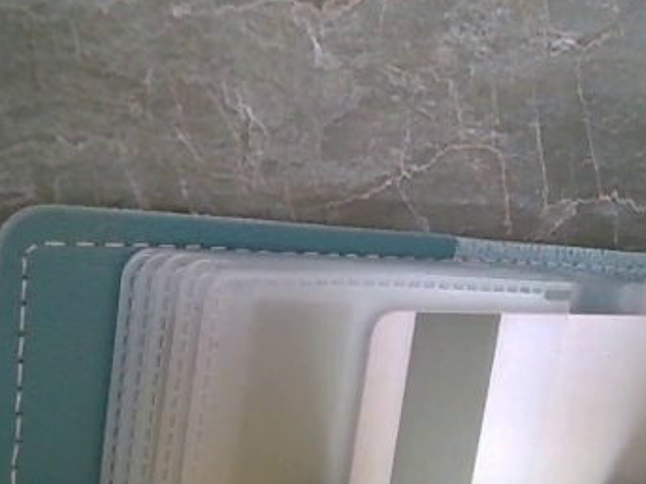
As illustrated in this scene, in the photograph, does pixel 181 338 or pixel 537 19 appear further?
pixel 537 19

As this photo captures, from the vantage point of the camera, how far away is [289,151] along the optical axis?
0.296 feet

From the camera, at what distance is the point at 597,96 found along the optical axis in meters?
0.111

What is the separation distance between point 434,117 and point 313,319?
33 millimetres

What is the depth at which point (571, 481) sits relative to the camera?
4.34 inches

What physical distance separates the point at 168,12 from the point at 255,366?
0.040 meters

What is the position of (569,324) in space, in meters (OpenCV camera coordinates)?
(0.035, 0.012, 0.105)

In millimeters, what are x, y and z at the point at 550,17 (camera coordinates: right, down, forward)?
(32, -31, 104)

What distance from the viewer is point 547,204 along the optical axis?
4.39 inches

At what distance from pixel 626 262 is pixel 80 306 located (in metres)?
0.086

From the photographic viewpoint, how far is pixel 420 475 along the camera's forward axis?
97 millimetres

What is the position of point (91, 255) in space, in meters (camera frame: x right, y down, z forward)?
(-0.025, 0.001, 0.079)

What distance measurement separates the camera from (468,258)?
106 mm

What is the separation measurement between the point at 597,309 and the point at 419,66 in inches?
1.83

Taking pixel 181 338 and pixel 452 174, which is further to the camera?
pixel 452 174

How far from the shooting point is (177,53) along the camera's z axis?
0.081m

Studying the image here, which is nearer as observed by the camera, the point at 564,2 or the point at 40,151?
the point at 40,151

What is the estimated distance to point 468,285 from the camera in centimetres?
9.5

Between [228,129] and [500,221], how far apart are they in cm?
4.4

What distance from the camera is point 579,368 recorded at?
0.107m
